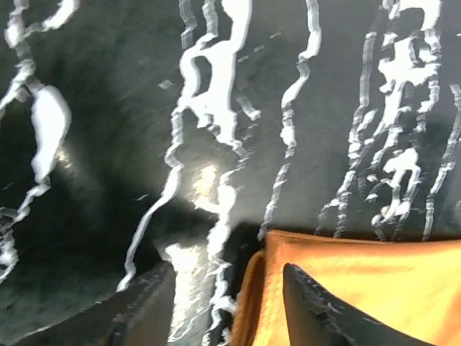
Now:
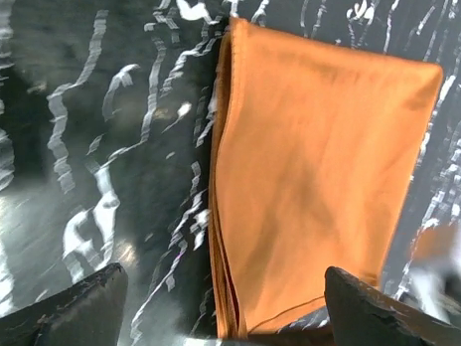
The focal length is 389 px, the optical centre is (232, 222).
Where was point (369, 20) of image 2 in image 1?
[401, 215]
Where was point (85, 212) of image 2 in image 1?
out of view
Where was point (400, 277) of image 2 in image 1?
out of view
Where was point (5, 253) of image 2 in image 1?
out of view
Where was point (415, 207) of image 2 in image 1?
out of view
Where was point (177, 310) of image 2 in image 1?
out of view
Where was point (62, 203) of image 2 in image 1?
out of view
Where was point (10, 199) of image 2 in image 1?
out of view
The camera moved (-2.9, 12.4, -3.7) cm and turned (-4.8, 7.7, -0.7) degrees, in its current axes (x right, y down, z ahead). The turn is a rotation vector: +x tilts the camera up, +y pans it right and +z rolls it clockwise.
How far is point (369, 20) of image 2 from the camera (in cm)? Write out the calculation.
In image 1: (401, 215)
Lens distortion: small
Without the rotation = (401, 215) rotated by (4.8, -7.7, 0.7) degrees = (343, 185)
Parallax in y = 185 − 20 = 165 px
Pixels from centre = 185 − 222 = -37 px
Depth = (focal length × move down − pixels from centre × move ahead) / parallax = (389 × 12.4 − (-37) × (-3.7)) / 165 = (4823.6 − 136.9) / 165 = 4686.7 / 165 = 28.4 cm
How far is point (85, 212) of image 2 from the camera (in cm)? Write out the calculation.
In image 1: out of view, so can't triangulate
Estimated depth ≈ 19.7 cm
